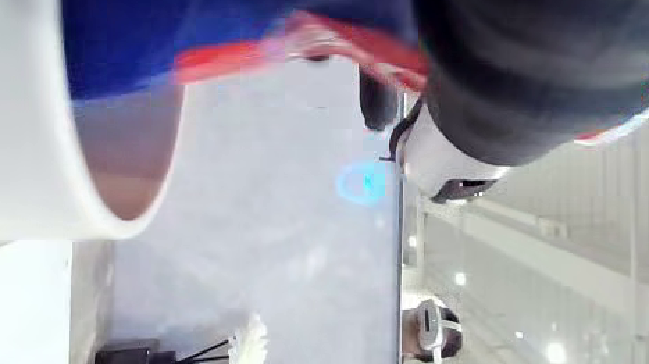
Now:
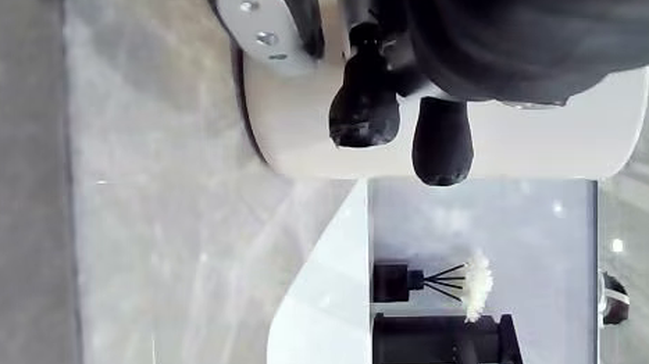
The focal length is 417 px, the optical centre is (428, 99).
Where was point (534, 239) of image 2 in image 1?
[330, 292]
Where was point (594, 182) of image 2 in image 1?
[400, 221]
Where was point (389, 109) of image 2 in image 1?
moved
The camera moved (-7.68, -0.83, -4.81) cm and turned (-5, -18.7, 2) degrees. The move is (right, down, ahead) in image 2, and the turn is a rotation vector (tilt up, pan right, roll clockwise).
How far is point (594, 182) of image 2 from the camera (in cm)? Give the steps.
In image 1: (400, 221)
Lens distortion: small
Corrected for the turn = (400, 221) rotated by (5, 18.7, -2) degrees = (542, 184)
Disparity in x = 542 − 594 = -52 px
Pixels from centre = 542 − 428 = 114 px
Depth = (focal length × move right − pixels from centre × move ahead) / disparity = (417 × (-7.68) − 114 × (-4.81)) / (-52) = (-3202.56 − (-548.34)) / (-52) = -2654.22 / (-52) = 51.0 cm
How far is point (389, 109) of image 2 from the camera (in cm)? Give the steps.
In image 1: it moved, so can't triangulate
Depth by eye ≈ 10.3 cm
